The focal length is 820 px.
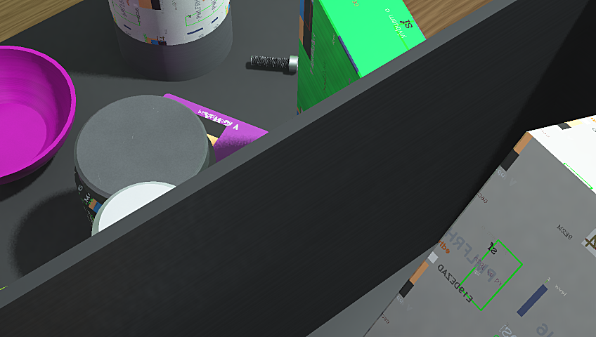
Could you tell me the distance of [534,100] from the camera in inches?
18.16

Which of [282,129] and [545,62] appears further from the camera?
[545,62]

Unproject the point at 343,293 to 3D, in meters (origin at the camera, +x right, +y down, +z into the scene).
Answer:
(0.027, 0.075, 0.485)

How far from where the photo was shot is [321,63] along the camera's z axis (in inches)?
17.49

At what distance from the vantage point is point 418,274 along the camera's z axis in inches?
12.49

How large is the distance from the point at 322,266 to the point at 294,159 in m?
0.119

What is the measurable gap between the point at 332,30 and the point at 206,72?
225mm

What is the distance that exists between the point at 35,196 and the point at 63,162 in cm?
3.2

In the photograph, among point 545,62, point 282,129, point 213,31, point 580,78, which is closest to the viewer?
point 282,129

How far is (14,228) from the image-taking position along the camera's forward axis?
53.9 centimetres

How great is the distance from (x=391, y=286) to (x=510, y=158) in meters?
0.246

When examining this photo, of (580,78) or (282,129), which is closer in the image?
(282,129)

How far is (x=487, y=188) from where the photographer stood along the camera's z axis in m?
0.292

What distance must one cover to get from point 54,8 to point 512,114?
162.4 cm

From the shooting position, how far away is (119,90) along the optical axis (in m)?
0.607

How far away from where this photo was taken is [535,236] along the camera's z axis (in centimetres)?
28.2

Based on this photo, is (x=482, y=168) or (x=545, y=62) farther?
(x=482, y=168)

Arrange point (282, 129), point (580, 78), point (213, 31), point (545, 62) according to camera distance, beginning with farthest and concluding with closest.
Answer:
1. point (213, 31)
2. point (580, 78)
3. point (545, 62)
4. point (282, 129)

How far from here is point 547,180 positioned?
27.6 centimetres

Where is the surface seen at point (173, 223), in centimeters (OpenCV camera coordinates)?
(-4.6, 2.0, 30.3)

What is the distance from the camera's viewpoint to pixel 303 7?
446 millimetres

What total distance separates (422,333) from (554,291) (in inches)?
2.37

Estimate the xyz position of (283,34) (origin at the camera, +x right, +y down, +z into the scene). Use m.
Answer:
(-0.011, -0.106, 0.642)
